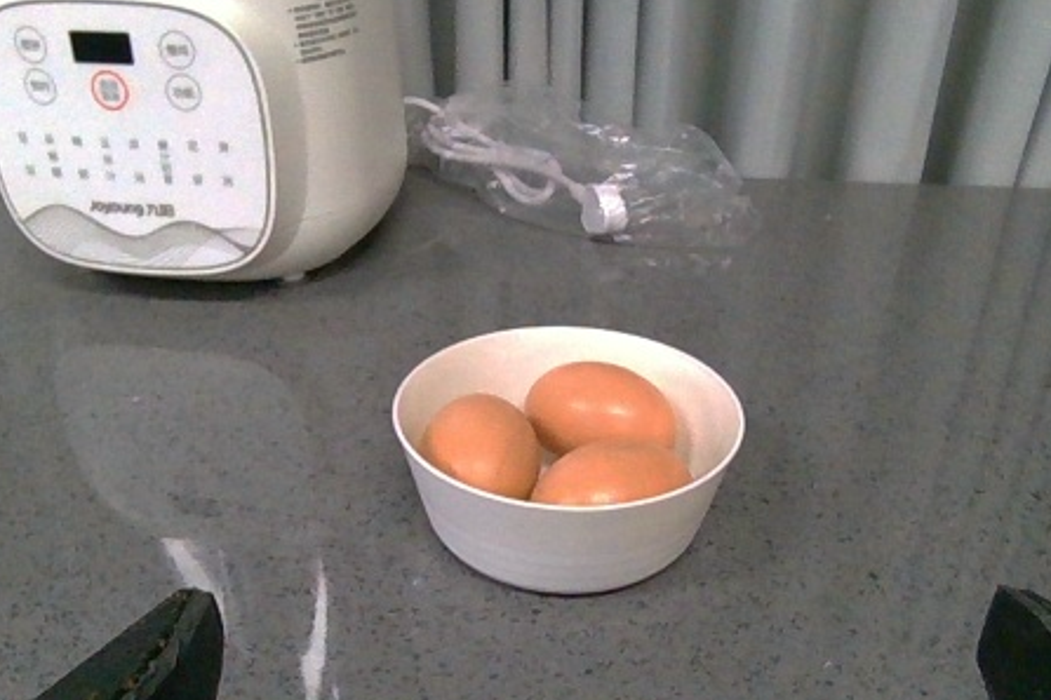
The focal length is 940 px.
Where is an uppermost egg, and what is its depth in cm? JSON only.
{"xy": [586, 400], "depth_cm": 34.5}
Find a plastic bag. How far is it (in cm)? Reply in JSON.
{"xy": [549, 170], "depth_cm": 64.6}
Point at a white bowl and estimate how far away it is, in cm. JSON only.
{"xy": [556, 548], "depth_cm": 28.8}
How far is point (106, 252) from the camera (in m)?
0.482
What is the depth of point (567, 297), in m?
0.520
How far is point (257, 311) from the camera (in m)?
0.499
